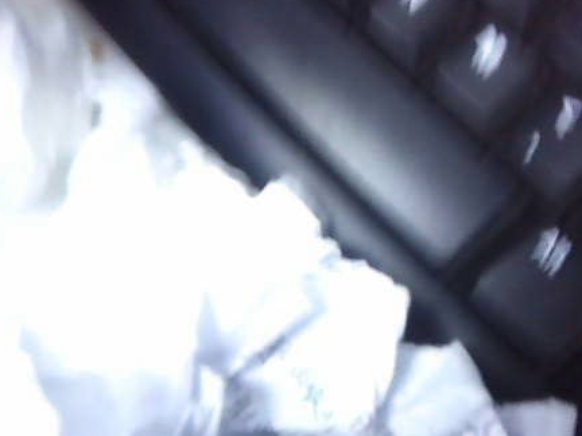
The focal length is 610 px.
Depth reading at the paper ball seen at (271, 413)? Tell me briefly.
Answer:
It's 11.6 cm away.
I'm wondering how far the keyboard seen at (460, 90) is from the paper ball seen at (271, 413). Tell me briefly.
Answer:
Estimated: 7.2 cm.
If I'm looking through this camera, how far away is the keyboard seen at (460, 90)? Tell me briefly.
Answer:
12.2 cm, roughly.
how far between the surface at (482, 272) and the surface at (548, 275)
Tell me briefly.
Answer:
I get 1.1 cm.
